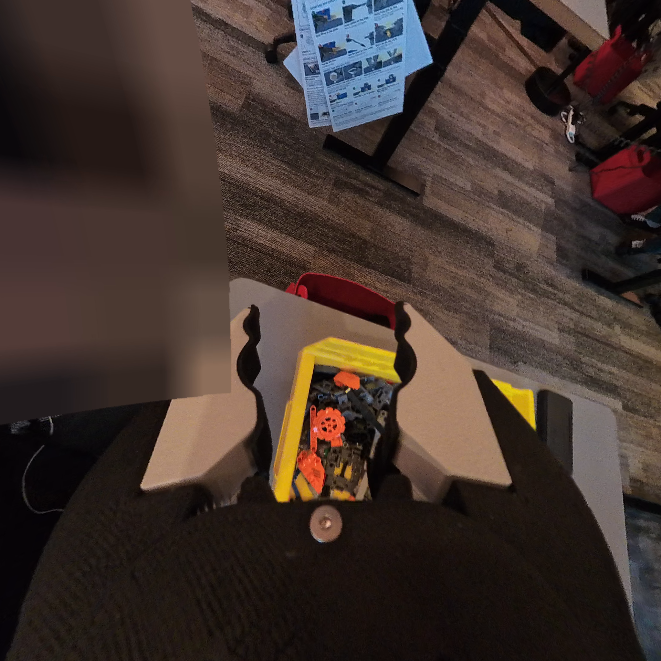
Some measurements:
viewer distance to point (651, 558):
143.5 centimeters
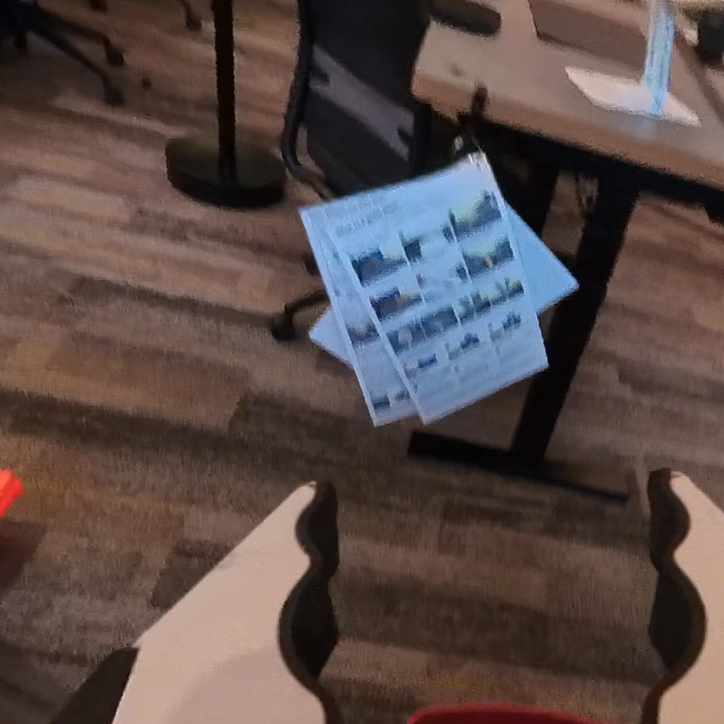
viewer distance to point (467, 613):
129.6 centimeters
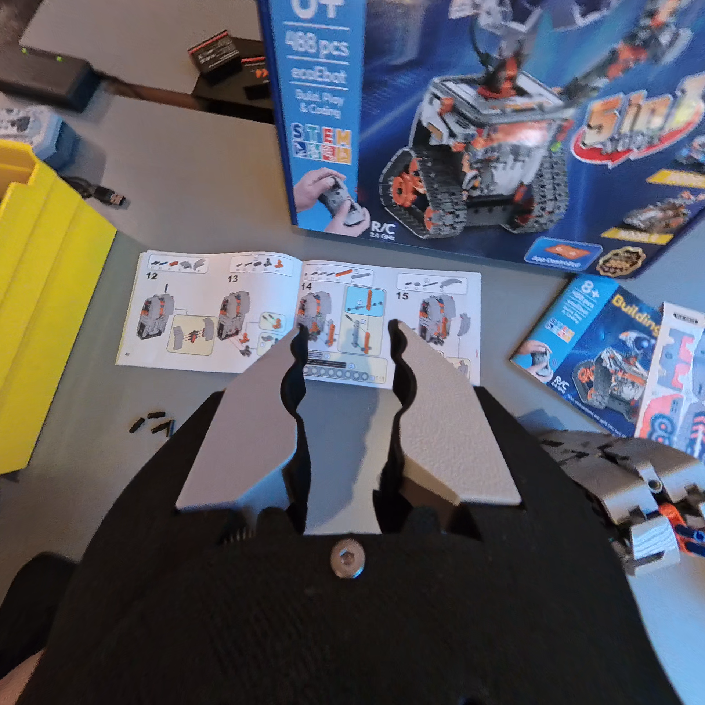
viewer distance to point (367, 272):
30.7 centimeters
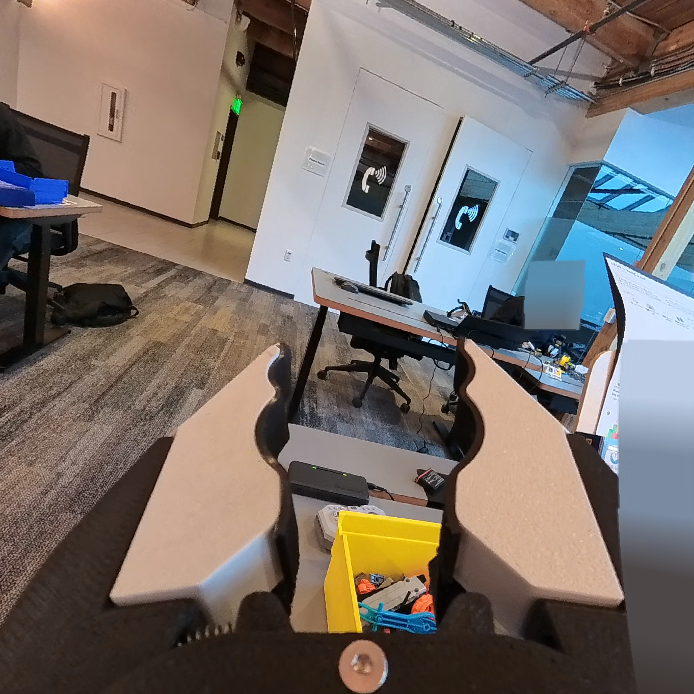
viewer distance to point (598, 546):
6.3 centimeters
